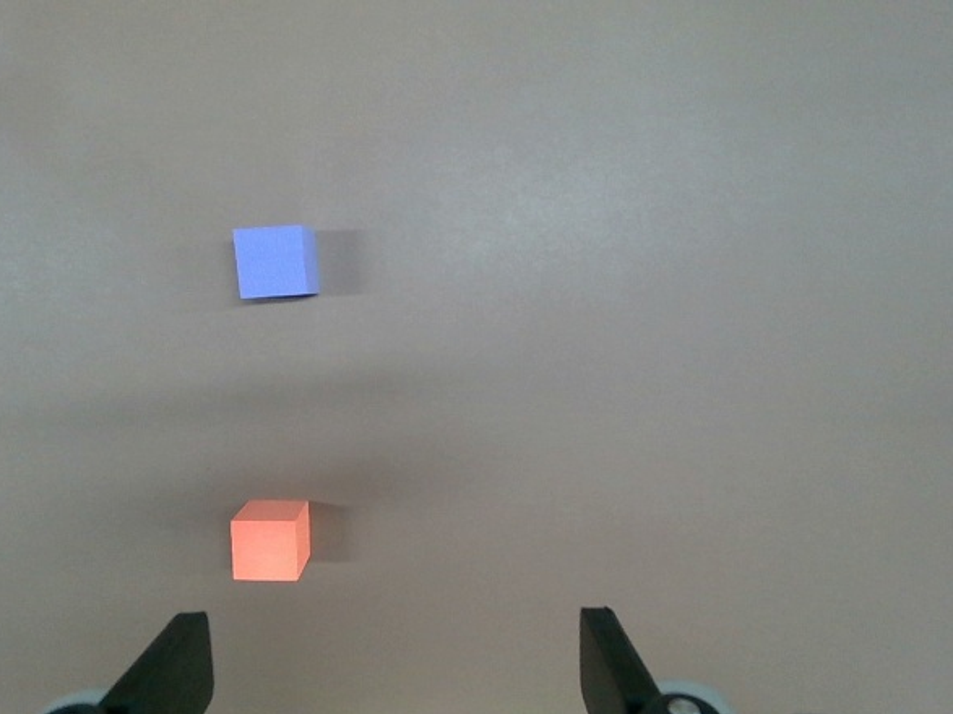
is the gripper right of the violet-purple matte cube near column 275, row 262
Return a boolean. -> true
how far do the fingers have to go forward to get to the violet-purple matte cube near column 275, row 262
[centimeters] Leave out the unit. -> 39.9
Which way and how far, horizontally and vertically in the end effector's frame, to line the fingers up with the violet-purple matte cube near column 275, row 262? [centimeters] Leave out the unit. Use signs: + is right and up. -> [-12.6, 12.7]
